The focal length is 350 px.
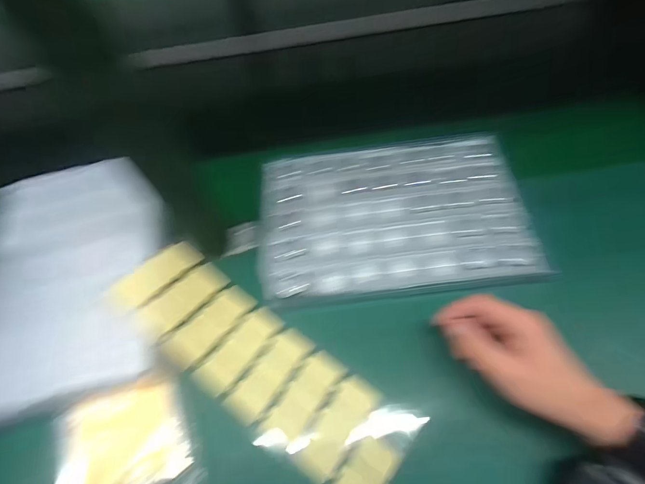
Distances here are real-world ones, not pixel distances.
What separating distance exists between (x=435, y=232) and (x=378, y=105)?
2.943ft

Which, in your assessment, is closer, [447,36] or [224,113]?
[447,36]

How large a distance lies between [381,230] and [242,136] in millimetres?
1052

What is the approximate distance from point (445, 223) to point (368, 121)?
90.5 cm

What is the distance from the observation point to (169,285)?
0.384m

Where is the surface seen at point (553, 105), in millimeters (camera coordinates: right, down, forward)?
(632, -371, 934)

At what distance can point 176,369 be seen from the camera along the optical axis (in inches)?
13.50

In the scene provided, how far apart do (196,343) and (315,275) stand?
5.62 inches

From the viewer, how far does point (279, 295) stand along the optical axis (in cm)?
38.8

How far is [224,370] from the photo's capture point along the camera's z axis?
35.2 cm

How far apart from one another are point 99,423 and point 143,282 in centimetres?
13.8

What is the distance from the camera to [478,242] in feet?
1.299

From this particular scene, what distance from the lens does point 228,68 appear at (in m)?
1.182

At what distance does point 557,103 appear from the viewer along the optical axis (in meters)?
0.925

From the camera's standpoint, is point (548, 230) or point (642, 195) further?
point (548, 230)

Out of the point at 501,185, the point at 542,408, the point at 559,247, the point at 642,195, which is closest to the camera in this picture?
the point at 542,408

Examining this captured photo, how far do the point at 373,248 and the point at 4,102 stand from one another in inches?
65.96

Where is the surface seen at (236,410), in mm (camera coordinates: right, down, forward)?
(-84, 165, 337)

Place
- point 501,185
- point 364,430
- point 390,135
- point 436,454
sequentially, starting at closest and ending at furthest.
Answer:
point 364,430
point 436,454
point 501,185
point 390,135

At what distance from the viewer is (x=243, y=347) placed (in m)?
0.364

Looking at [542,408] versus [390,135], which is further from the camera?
[390,135]

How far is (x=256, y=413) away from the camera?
333mm

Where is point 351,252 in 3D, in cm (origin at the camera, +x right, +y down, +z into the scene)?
(3.5, 1.3, 40.5)
